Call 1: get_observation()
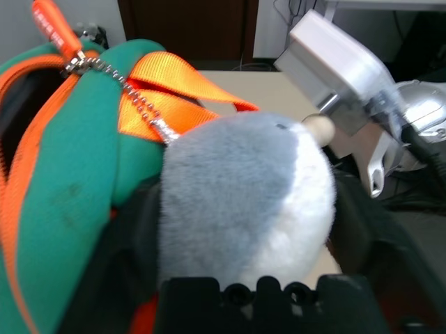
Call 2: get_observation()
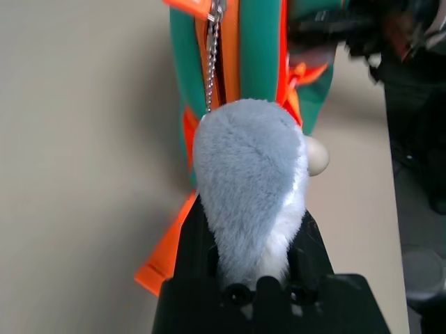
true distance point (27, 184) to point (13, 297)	8.9cm
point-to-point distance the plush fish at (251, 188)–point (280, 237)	1.6cm
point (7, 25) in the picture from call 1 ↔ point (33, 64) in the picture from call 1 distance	221.9cm
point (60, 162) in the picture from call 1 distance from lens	9.3cm
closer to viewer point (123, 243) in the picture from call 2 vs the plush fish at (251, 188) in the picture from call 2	the plush fish at (251, 188) in the picture from call 2
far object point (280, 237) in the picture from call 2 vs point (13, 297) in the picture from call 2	point (13, 297) in the picture from call 2
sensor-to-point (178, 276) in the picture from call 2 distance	7.2cm
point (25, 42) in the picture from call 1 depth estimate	187.0cm
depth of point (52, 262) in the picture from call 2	20.6cm
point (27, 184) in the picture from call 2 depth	23.0cm
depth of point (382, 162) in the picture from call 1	17.5cm
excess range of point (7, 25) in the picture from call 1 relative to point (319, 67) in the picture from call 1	159.7cm
